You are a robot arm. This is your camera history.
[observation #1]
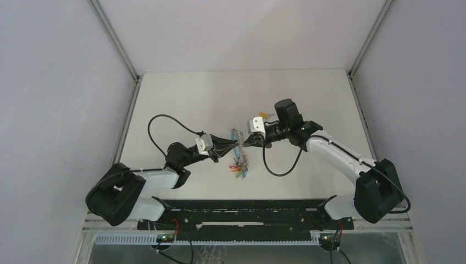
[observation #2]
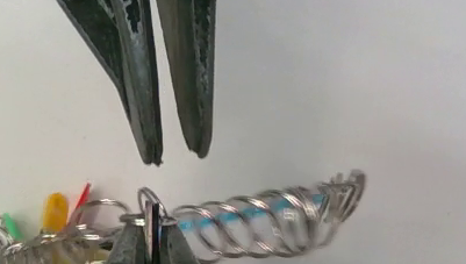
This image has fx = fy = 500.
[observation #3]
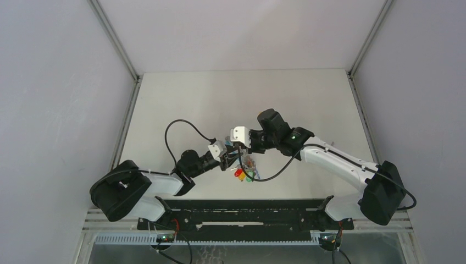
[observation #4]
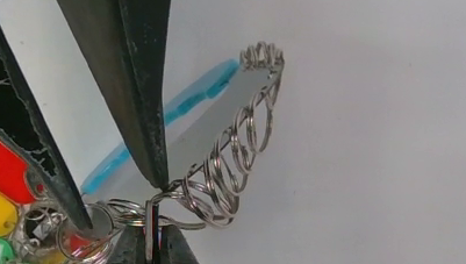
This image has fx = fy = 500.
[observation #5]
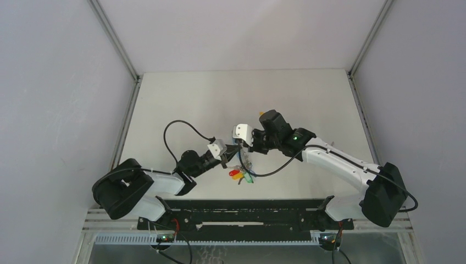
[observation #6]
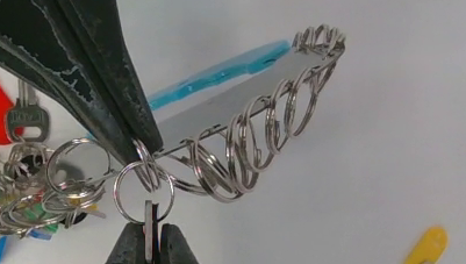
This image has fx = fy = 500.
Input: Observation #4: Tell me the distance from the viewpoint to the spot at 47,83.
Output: 281 mm
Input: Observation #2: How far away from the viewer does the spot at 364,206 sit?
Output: 385 mm
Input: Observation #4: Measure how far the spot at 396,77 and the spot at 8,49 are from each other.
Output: 335 mm
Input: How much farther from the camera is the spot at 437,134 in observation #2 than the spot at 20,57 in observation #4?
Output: 161 mm
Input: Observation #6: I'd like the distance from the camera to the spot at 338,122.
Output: 352 mm
